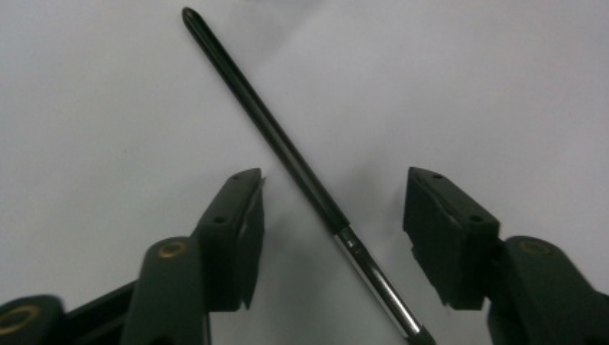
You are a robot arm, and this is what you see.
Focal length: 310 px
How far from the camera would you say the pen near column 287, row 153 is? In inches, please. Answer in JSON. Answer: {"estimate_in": 4.3}
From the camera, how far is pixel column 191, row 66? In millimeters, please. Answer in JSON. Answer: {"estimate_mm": 116}
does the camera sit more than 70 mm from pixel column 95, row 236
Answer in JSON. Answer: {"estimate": true}
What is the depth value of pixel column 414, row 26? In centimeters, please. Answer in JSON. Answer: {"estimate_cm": 12.6}
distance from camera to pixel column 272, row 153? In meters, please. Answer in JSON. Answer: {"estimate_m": 0.112}
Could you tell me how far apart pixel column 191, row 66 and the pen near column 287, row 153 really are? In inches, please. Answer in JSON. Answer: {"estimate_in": 1.9}
